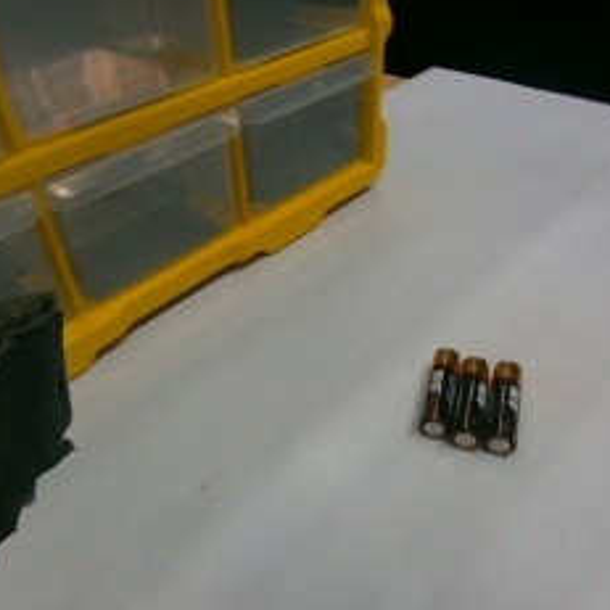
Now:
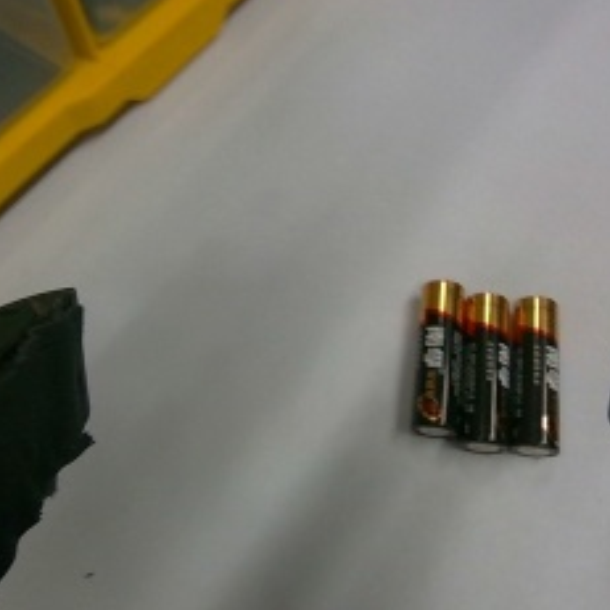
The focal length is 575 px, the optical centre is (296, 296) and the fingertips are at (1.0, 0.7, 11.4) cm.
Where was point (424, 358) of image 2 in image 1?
[430, 387]
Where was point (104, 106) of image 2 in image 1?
[247, 250]
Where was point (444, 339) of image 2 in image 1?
[444, 376]
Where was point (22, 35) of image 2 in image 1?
[207, 211]
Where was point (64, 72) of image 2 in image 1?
[228, 230]
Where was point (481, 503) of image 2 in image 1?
[463, 477]
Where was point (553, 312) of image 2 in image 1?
[517, 370]
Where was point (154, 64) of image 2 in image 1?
[279, 233]
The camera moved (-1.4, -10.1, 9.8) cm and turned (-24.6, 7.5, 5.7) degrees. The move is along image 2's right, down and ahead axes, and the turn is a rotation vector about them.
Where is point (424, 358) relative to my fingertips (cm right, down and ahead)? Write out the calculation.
In image 1: (430, 387)
Lens distortion: small
Corrected for the turn = (430, 387) rotated by (24.6, -7.5, -5.7) degrees = (350, 126)
Disparity in y = 126 - 358 = -232 px
Pixels from centre = 126 - 296 = -170 px
Depth = (focal length · move down - pixels from centre · move ahead) / disparity = (575 · (-10.1) - (-170) · 9.8) / (-232) = (-5807.5 - (-1666)) / (-232) = -4141.5 / (-232) = 17.9 cm
Right of the camera = (x - centre x) · depth / focal length = (424 - 296) · 17.9 / 575 = 4.0 cm
Down from the camera = (y - centre y) · depth / focal length = (358 - 296) · 17.9 / 575 = 1.9 cm
Offset = (right, down, depth) - fingertips = (4.0, 1.9, 17.9) - (1.0, 0.7, 11.4) = (3.0, 1.2, 6.5) cm
If I closed now, would that point be between the fingertips? no
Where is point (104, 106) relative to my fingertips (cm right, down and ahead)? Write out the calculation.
In image 1: (247, 250)
Lens distortion: small
Corrected for the turn = (247, 250) rotated by (24.6, -7.5, -5.7) degrees = (137, -19)
Disparity in y = -19 - 106 = -125 px
Pixels from centre = -19 - 296 = -315 px
Depth = (focal length · move down - pixels from centre · move ahead) / disparity = (575 · (-10.1) - (-315) · 9.8) / (-125) = (-5807.5 - (-3087)) / (-125) = -2720.5 / (-125) = 21.8 cm
Right of the camera = (x - centre x) · depth / focal length = (104 - 296) · 21.8 / 575 = -7.3 cm
Down from the camera = (y - centre y) · depth / focal length = (106 - 296) · 21.8 / 575 = -7.2 cm
Offset = (right, down, depth) - fingertips = (-7.3, -7.2, 21.8) - (1.0, 0.7, 11.4) = (-8.3, -7.9, 10.4) cm
If I closed now, would that point be between the fingertips? no
